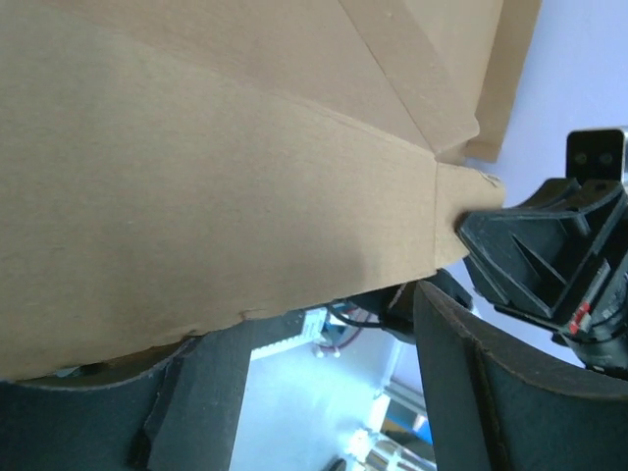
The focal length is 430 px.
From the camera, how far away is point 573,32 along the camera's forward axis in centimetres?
66.9

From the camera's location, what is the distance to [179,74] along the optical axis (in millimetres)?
106

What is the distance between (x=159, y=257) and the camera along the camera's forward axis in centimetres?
10.3

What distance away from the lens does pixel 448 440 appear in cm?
9.7

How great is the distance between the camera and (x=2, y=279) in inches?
3.23

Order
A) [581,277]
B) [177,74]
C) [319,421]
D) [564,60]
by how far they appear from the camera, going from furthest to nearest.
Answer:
[564,60] → [319,421] → [581,277] → [177,74]

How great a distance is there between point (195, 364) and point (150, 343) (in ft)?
0.076

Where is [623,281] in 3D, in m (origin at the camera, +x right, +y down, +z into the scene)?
(0.201, 0.030, 0.262)

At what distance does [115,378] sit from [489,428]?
63 mm

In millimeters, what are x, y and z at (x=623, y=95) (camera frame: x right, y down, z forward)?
(481, -218, 628)

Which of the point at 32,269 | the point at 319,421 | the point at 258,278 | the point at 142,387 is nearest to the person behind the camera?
the point at 142,387

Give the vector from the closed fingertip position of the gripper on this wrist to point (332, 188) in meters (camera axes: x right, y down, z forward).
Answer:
(0.000, -0.036, 0.004)

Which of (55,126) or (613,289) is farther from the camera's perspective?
(613,289)

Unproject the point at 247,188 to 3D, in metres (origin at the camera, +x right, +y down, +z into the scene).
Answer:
(-0.019, -0.013, 0.124)

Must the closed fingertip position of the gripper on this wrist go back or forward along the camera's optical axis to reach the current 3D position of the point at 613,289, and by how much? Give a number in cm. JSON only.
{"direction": "forward", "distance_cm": 9.4}

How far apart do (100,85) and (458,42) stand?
61.5 cm

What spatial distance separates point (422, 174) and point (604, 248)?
0.477 ft

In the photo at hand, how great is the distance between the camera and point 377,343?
0.715 metres

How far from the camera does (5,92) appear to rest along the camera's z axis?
0.081m

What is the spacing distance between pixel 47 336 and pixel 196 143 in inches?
2.15

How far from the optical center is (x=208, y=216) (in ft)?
0.373

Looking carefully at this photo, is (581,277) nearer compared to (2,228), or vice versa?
(2,228)

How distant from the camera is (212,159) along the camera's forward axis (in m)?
0.114

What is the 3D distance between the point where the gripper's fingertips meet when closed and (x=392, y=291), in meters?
0.357

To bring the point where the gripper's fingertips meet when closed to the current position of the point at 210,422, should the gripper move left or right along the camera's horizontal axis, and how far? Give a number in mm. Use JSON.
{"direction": "left", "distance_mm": 30}

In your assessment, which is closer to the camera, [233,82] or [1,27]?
[1,27]

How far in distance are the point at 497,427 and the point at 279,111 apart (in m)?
0.104
